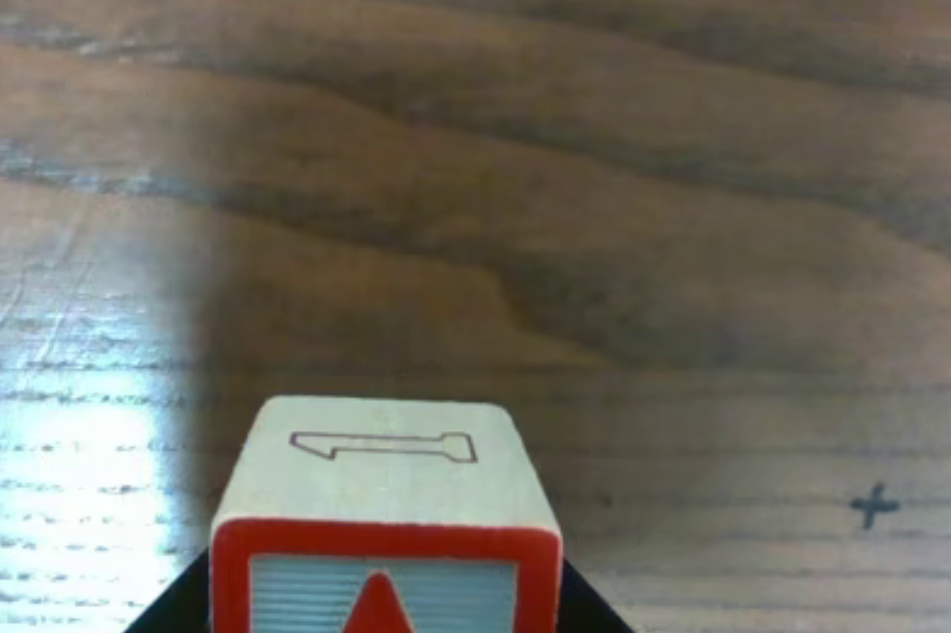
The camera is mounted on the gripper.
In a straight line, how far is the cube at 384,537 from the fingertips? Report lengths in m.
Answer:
The gap between the jaw tips and the cube at 384,537 is about 0.033 meters.
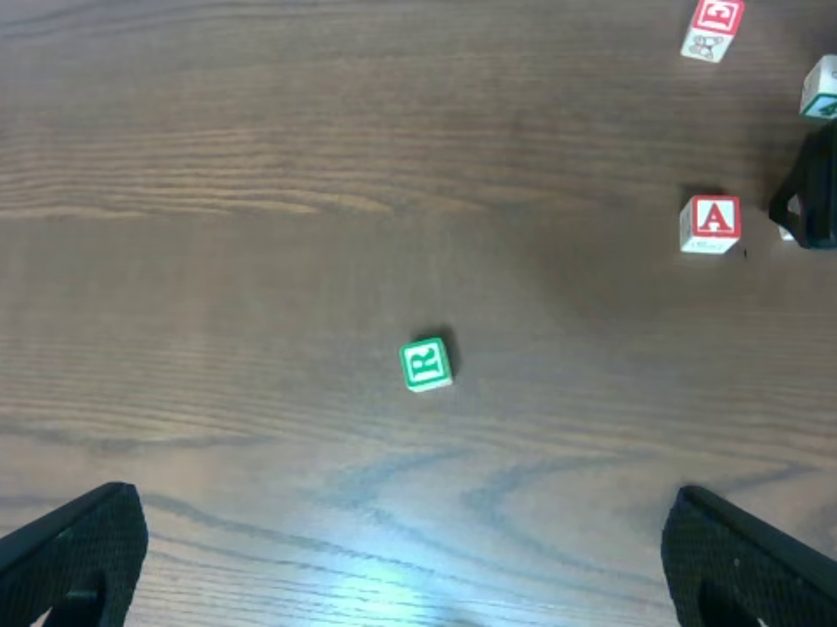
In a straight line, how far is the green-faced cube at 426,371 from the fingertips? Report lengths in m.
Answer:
The gap between the jaw tips and the green-faced cube at 426,371 is about 0.292 meters.
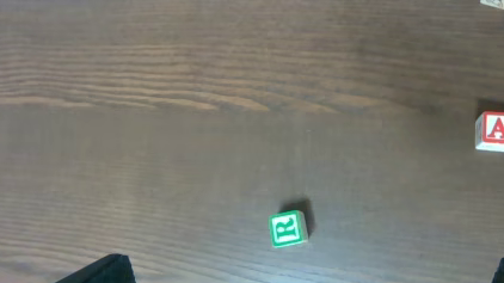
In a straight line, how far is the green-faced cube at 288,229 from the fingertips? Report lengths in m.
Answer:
The gap between the jaw tips and the green-faced cube at 288,229 is about 0.273 meters.
